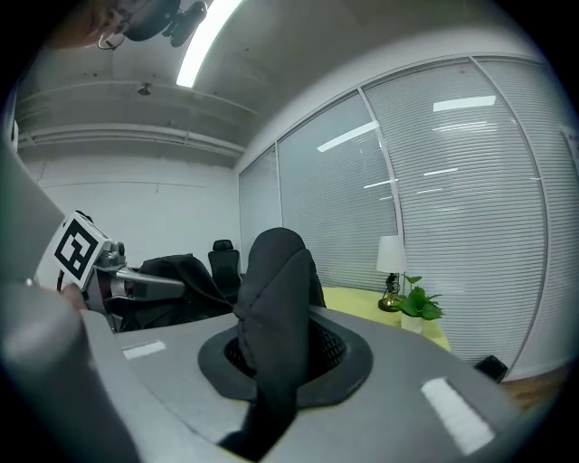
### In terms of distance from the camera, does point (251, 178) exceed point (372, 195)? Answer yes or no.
yes

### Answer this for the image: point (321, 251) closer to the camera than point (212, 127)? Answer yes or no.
yes

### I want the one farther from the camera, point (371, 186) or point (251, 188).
point (251, 188)

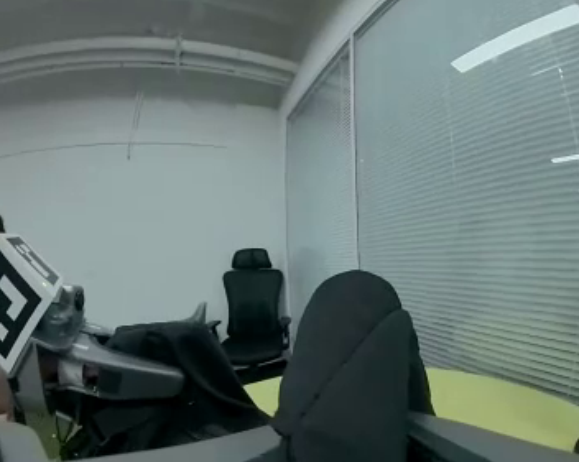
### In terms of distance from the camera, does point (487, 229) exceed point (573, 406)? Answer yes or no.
yes

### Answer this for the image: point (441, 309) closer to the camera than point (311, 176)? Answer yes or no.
yes

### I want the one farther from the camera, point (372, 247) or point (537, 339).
point (372, 247)

